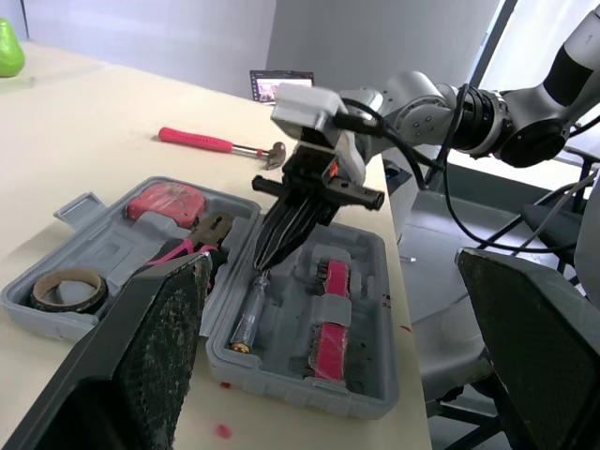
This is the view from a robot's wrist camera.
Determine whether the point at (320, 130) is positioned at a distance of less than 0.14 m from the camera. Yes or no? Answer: no
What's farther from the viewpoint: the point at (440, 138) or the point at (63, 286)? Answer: The point at (440, 138) sits farther back.
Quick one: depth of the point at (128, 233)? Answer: It's about 0.298 m away.
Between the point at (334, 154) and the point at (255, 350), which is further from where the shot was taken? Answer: The point at (334, 154) is deeper.
